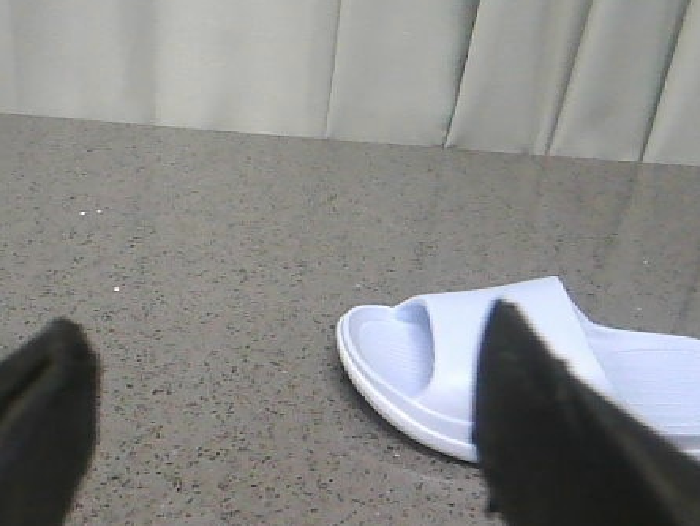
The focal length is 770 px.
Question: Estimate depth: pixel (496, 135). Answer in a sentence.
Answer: The camera is 74.7 cm from pixel (496, 135).

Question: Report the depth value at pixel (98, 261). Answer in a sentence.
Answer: I'd say 50.6 cm.

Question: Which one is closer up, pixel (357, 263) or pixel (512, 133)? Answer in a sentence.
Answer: I'd say pixel (357, 263).

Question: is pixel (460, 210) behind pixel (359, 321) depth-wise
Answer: yes

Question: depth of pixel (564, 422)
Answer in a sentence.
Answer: I'd estimate 9.3 cm.

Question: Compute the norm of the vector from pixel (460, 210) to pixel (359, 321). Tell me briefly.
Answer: Looks like 22.9 cm.

